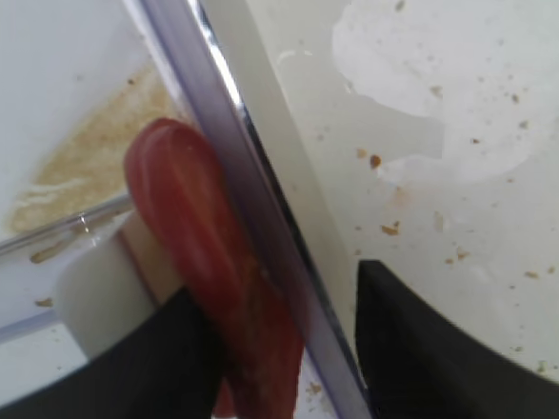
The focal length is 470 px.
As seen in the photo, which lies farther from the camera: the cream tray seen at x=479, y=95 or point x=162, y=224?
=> The cream tray seen at x=479, y=95 is more distant.
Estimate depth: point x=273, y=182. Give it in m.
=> 0.151 m, roughly.
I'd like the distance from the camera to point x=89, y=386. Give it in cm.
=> Point x=89, y=386 sits about 6.7 cm away.
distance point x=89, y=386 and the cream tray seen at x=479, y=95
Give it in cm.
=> I get 12.6 cm.
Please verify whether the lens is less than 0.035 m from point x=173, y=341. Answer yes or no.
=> no
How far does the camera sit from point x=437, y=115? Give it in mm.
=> The depth is 141 mm.
